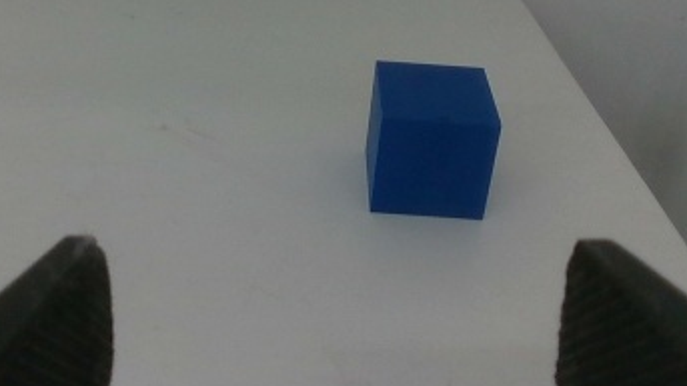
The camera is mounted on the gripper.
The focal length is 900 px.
the small solid deep-blue cube at x=435, y=115 - width - 2 inches
the small solid deep-blue cube at x=435, y=115 camera range - 15 inches
